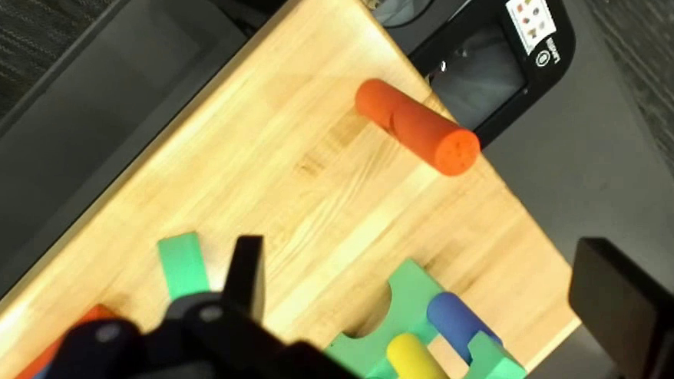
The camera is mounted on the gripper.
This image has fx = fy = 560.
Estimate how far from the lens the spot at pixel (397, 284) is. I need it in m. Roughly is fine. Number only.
0.6
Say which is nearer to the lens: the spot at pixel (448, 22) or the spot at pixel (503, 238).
spot at pixel (503, 238)
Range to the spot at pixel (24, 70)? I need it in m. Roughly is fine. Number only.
1.3
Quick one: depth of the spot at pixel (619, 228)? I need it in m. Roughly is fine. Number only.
2.3
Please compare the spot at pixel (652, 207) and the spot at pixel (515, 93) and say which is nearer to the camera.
spot at pixel (515, 93)
